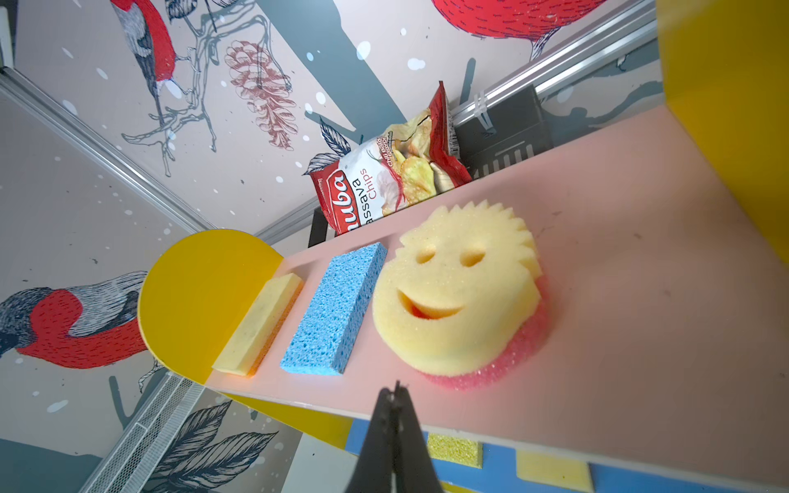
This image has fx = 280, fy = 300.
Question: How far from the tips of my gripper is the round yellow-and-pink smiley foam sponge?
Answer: The gap is 2.5 inches.

